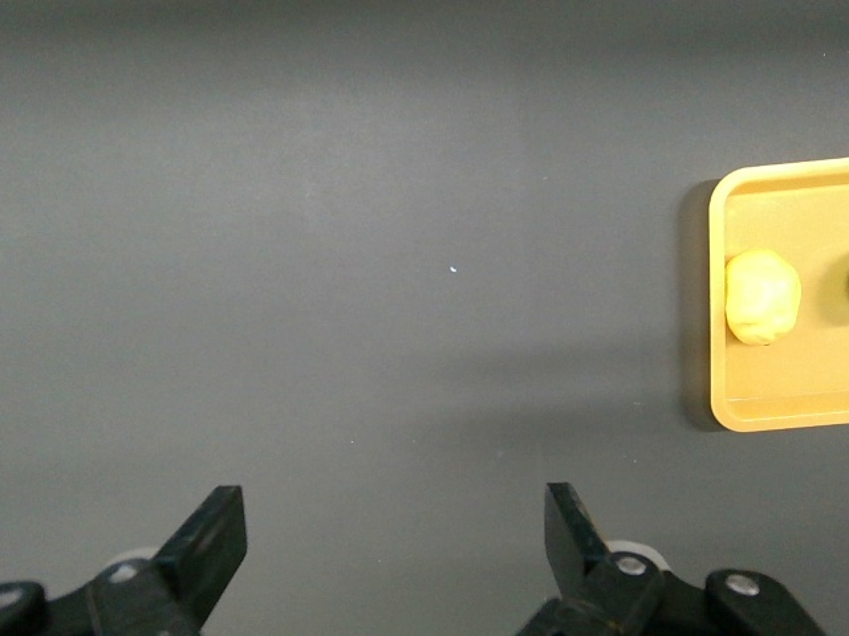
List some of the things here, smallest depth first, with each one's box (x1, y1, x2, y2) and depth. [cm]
1. yellow lemon: [726, 249, 801, 344], 47.6 cm
2. yellow plastic tray: [710, 159, 849, 432], 50.9 cm

